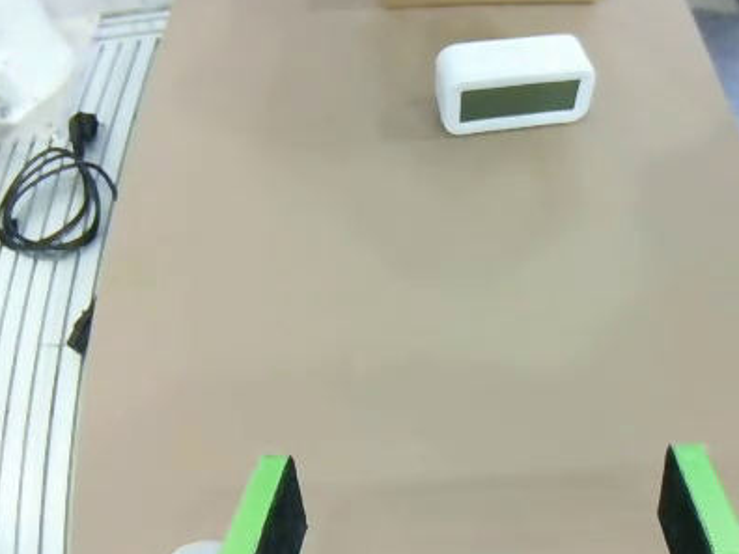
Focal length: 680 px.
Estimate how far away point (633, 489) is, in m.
0.468
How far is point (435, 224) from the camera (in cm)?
56.6
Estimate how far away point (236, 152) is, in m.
0.592
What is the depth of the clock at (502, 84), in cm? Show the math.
Real span ≈ 13.9 cm
Edge pixels: (438, 92), (594, 74)
Apparent span = √((594 − 438)² + (92 − 74)²) = 157 px
Distance from the camera = focal length × real span ÷ apparent span = 680 × 13.9 ÷ 157 = 60.2 cm
